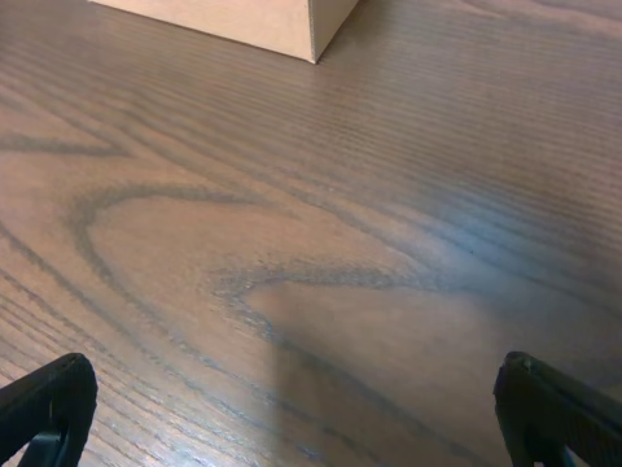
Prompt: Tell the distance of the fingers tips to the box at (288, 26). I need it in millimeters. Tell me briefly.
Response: Close to 212 mm.

